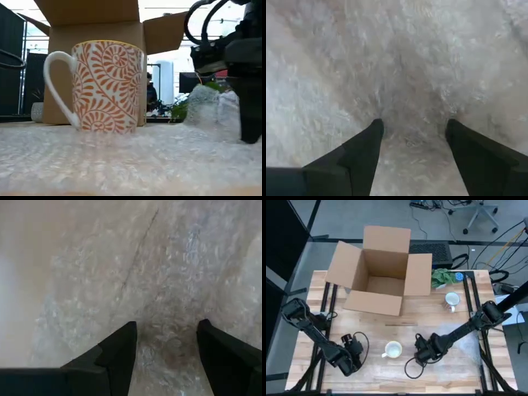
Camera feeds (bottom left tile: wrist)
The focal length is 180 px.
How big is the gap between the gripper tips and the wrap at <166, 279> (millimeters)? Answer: About 31 millimeters
